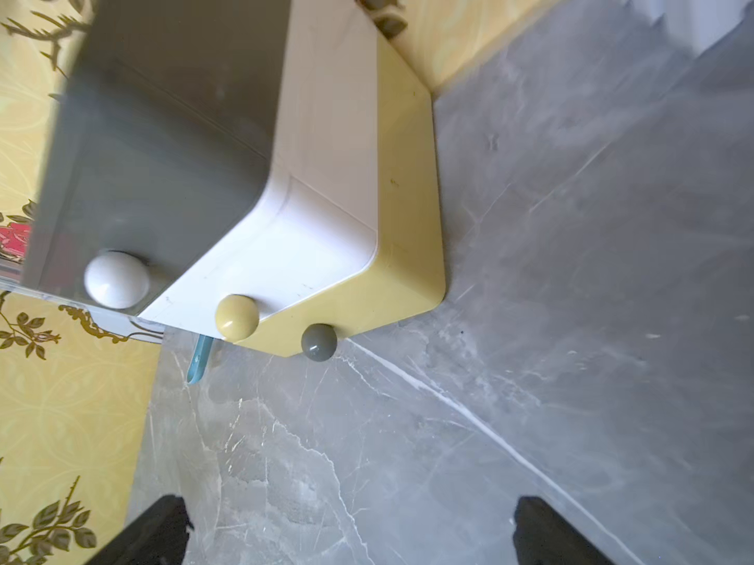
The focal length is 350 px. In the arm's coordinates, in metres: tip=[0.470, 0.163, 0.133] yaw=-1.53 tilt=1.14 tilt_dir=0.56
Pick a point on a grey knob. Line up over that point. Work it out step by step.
Grey knob: pixel (320, 335)
Spot straight below the gripper: (538, 508)
Offset right in the image ≈ -0.117 m
Offset up in the image ≈ 0.107 m
Image right, in the arm's axes = (cos(yaw), sin(yaw)) = (cos(-1.53), sin(-1.53)) = (0.041, -0.999)
Image up, in the arm's axes = (-sin(yaw), cos(yaw)) = (0.999, 0.041)
Move = offset right · image right + offset up · image up = -0.117 · (0.041, -0.999) + 0.107 · (0.999, 0.041) = (0.102, 0.121) m
Goal = tip + move = (0.470, 0.163) + (0.102, 0.121) = (0.572, 0.284) m
Length of the move = √(0.102² + 0.121²) = 0.158 m
Already lined up (within 0.02 m)? 0.158 ≥ 0.02, so no
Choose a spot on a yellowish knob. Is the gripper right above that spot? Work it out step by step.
Yellowish knob: pixel (236, 314)
Spot straight below the gripper: (538, 508)
Offset right in the image ≈ -0.113 m
Offset up in the image ≈ 0.099 m
Image right, in the arm's axes = (cos(yaw), sin(yaw)) = (cos(-1.53), sin(-1.53)) = (0.041, -0.999)
Image up, in the arm's axes = (-sin(yaw), cos(yaw)) = (0.999, 0.041)
Move = offset right · image right + offset up · image up = -0.113 · (0.041, -0.999) + 0.099 · (0.999, 0.041) = (0.094, 0.117) m
Goal = tip + move = (0.470, 0.163) + (0.094, 0.117) = (0.564, 0.280) m
Length of the move = √(0.094² + 0.117²) = 0.150 m
Lined up (within 0.02 m)? 0.150 ≥ 0.02, so no
